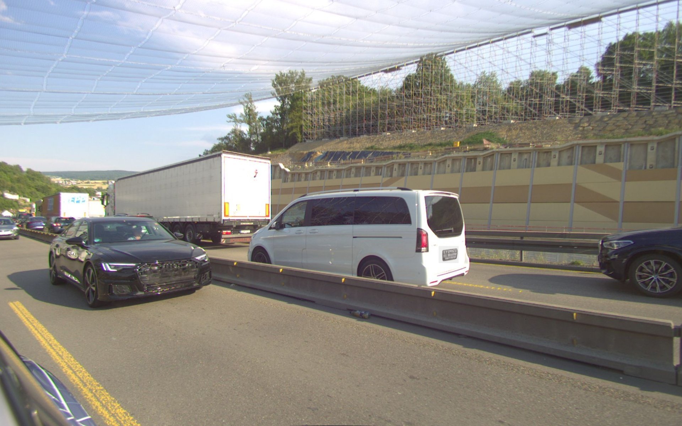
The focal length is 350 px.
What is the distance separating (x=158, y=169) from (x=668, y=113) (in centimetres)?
7047

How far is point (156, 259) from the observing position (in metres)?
6.96

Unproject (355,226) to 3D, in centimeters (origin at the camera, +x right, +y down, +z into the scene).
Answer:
(36, 26, 637)

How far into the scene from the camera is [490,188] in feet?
171

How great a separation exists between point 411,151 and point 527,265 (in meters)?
69.3

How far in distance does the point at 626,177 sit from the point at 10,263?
5501cm

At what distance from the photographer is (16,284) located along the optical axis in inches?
307

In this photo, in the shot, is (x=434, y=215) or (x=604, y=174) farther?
(x=604, y=174)

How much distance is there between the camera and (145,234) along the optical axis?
27.3 ft

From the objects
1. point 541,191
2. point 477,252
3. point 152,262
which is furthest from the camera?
point 541,191

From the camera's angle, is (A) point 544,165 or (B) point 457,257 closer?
(B) point 457,257

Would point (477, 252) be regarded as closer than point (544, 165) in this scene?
Yes

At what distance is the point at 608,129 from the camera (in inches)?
2264

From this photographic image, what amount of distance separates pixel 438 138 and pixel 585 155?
3366 cm

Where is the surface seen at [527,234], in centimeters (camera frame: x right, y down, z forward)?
(552, 64, 1020)

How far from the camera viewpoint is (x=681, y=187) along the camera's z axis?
3918 centimetres

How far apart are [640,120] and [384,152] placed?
4352cm

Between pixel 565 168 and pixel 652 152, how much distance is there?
8.63 metres

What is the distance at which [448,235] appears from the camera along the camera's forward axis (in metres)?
5.33

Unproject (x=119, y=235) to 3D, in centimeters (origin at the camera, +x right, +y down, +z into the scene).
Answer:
(-523, 55, 857)

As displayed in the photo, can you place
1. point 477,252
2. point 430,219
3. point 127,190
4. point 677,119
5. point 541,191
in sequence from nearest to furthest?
point 430,219 → point 477,252 → point 127,190 → point 541,191 → point 677,119

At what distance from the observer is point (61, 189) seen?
38.0m

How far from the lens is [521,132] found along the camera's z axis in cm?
6570
